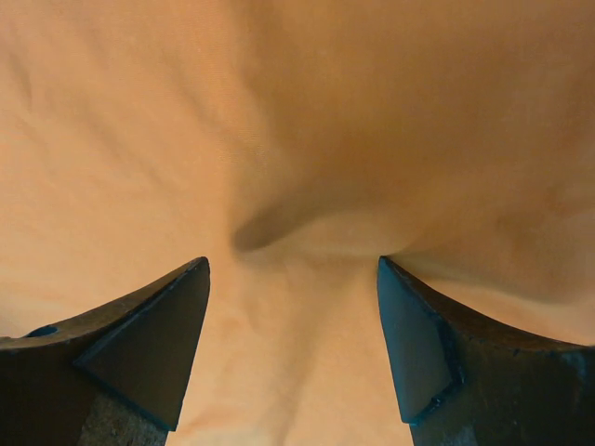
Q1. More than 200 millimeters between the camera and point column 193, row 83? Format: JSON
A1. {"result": false}

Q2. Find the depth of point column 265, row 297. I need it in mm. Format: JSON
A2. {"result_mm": 187}

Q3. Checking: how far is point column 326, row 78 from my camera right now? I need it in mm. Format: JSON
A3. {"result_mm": 115}

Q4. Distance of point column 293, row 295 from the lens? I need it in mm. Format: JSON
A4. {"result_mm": 179}

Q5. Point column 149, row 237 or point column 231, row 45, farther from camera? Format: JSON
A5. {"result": "point column 149, row 237"}

